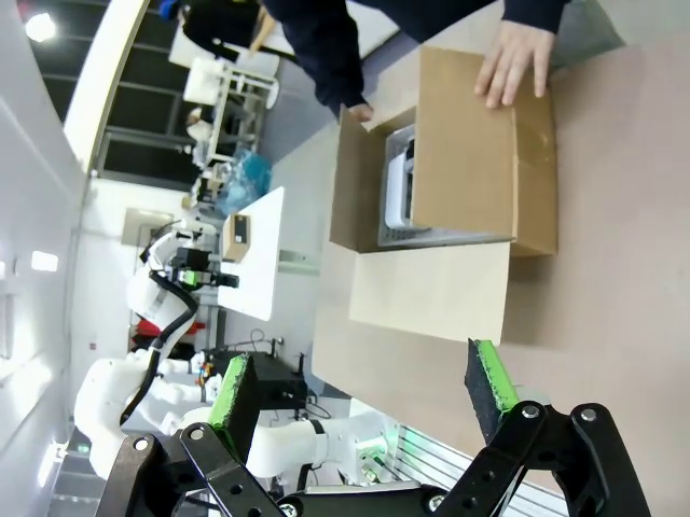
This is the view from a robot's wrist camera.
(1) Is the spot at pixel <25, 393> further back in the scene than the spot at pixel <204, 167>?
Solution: Nope
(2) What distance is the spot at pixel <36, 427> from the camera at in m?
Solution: 2.78m
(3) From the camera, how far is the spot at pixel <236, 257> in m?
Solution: 2.10m
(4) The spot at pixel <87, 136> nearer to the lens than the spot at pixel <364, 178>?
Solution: Nope
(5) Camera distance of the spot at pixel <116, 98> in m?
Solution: 4.63m
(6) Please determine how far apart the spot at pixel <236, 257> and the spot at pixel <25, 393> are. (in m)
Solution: 2.68m
